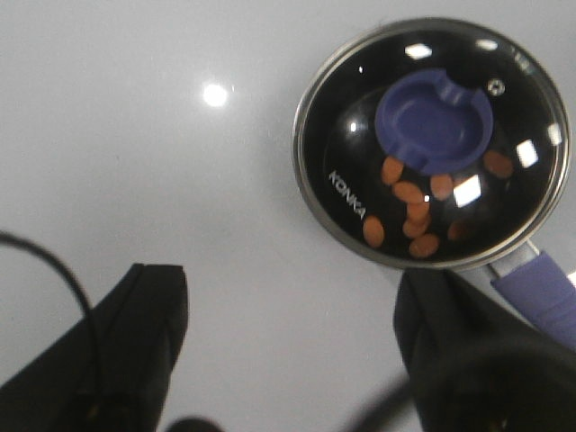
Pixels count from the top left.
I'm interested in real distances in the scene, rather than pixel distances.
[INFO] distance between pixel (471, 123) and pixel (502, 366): 0.179 metres
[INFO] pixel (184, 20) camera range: 0.421 metres
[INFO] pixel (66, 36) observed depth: 0.443 metres
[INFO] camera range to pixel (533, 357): 0.079 metres
